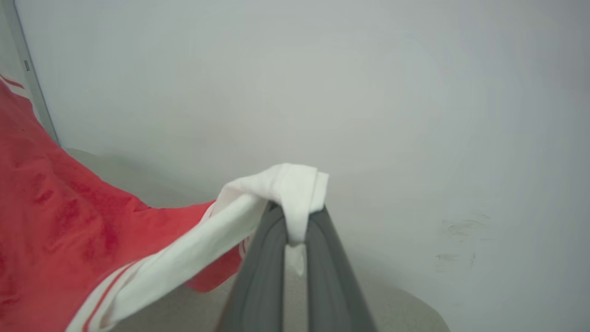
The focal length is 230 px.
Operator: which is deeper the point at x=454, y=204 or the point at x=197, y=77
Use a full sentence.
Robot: Of the pair the point at x=454, y=204 and the point at x=197, y=77, the one farther out is the point at x=197, y=77.
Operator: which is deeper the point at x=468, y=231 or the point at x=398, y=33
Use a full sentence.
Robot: Of the pair the point at x=468, y=231 and the point at x=398, y=33, the one farther out is the point at x=468, y=231.
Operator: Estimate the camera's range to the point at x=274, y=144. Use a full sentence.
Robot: The point at x=274, y=144 lies at roughly 22.4 in from the camera.
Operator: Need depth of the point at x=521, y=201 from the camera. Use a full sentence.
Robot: The camera sees the point at x=521, y=201 at a depth of 17.2 in.
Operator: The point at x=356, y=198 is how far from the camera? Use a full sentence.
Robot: The camera is separated from the point at x=356, y=198 by 22.0 in.
